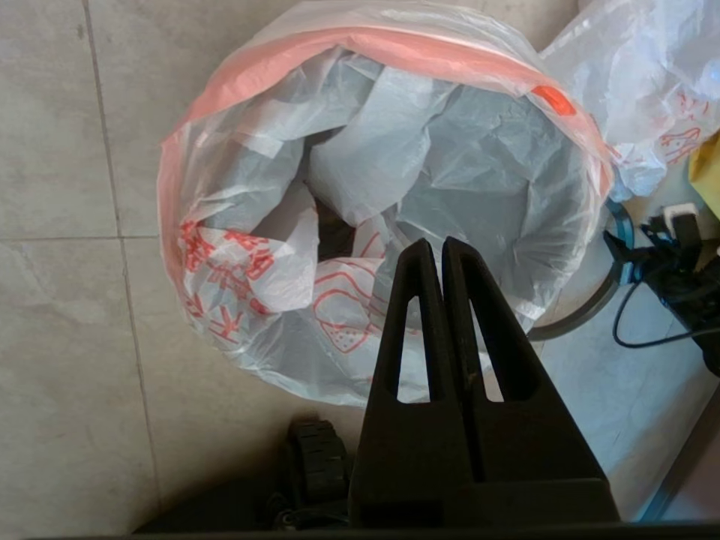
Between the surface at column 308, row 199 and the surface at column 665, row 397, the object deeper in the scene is the surface at column 665, row 397.
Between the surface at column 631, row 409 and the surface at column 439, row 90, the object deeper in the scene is the surface at column 631, row 409.
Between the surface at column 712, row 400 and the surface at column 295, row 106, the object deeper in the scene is the surface at column 712, row 400.
